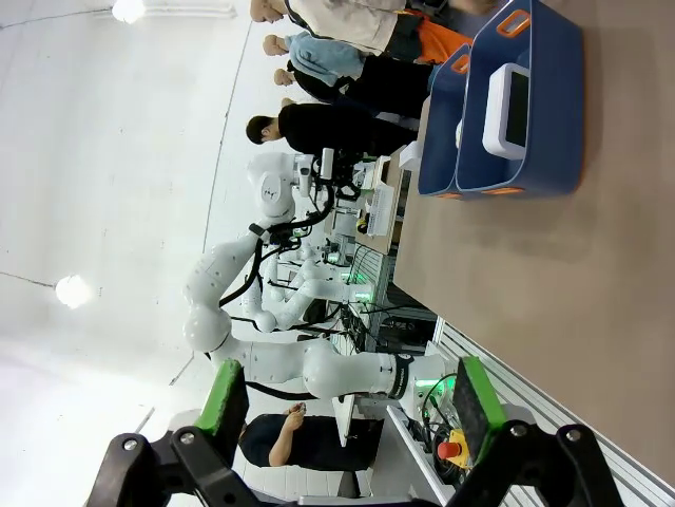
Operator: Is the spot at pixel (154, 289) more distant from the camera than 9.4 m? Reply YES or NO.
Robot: NO.
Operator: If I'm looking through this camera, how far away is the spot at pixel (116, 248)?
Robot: Approx. 3.88 m.
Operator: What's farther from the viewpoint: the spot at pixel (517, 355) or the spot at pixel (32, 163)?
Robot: The spot at pixel (32, 163).
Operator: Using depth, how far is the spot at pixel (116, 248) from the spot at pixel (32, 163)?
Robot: Approx. 1.66 m.
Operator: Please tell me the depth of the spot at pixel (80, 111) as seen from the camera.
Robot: Approx. 3.59 m.
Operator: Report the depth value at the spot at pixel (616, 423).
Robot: Approx. 0.27 m.
